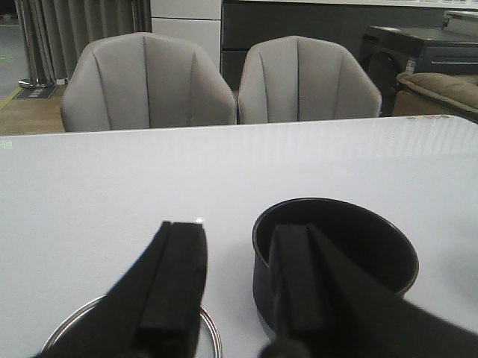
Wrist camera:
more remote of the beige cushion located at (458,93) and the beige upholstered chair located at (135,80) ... The beige cushion
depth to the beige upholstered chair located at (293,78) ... 122.4 cm
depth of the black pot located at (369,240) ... 44.1 cm
